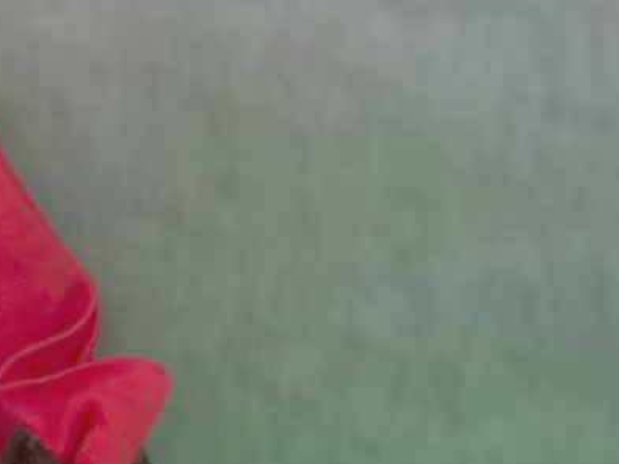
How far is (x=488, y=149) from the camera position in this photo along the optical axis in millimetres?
117

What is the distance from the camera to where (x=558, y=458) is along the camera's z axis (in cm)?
11.9

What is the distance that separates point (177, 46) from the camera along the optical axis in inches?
4.25

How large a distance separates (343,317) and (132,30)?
4.9 centimetres

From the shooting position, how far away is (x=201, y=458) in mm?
107

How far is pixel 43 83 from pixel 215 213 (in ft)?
0.098

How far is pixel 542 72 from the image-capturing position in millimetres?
120

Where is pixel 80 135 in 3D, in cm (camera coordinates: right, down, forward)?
(-3.1, -1.3, 10.4)

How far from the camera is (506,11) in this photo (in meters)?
0.119

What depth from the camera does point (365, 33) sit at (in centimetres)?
11.4

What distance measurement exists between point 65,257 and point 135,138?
0.062 ft

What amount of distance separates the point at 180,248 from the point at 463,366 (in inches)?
1.64

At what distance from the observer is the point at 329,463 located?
11.2 centimetres

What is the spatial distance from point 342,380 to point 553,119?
1.76 inches

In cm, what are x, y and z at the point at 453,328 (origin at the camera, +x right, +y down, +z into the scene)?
(1.9, 1.3, 11.6)

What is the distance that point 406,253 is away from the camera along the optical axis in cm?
11.5

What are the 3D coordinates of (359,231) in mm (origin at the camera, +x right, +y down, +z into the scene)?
(6, 0, 113)
